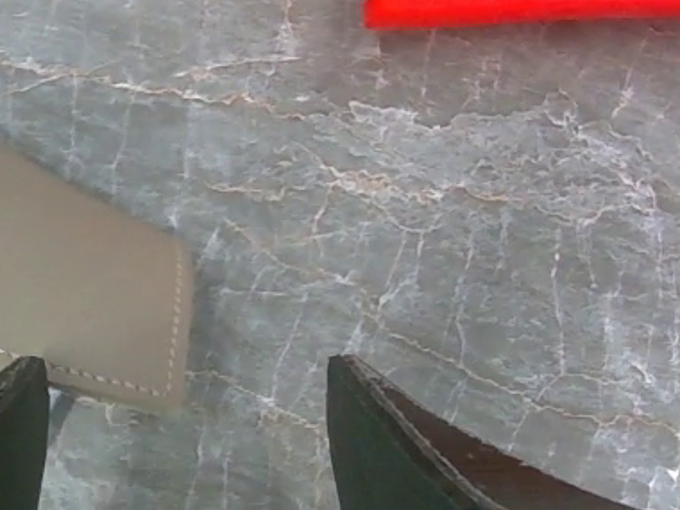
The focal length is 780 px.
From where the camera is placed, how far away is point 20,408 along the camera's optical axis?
0.114 metres

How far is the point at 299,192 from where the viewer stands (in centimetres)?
22.2

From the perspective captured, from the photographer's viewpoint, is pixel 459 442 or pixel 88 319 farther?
pixel 88 319

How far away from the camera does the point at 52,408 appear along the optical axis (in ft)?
0.630

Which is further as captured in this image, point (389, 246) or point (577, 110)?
point (577, 110)

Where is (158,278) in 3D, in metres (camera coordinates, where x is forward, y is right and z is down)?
(0.198, -0.048, 0.006)

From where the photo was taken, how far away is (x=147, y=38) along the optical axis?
0.717ft

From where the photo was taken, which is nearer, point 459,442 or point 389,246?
point 459,442

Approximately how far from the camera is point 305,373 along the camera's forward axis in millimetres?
213

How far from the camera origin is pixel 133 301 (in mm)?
189

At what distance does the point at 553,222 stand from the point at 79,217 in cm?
13.7

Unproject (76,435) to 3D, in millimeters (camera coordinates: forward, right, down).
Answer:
(193, -69, 47)

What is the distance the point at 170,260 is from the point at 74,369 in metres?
0.045

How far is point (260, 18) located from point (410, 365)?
10.9 cm

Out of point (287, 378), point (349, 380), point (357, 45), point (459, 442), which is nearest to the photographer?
point (459, 442)

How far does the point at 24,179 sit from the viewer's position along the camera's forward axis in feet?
0.635

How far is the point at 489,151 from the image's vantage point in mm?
241

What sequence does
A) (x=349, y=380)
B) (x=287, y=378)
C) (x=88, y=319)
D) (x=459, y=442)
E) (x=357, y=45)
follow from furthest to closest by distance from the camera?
(x=357, y=45) > (x=287, y=378) > (x=88, y=319) > (x=349, y=380) > (x=459, y=442)

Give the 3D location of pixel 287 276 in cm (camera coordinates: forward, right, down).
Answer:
(21.7, -1.5, 0.6)

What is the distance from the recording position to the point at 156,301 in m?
0.193

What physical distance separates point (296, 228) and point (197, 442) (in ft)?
0.215

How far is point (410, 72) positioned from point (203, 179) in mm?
71
